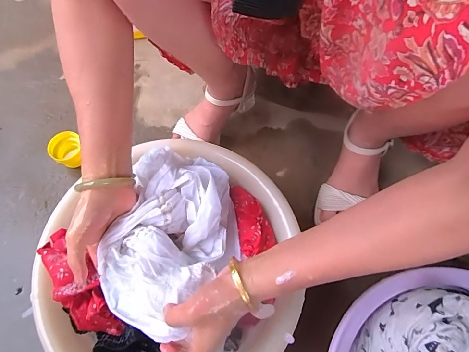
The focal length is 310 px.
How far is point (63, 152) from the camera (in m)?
0.551
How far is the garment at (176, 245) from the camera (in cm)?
37.9
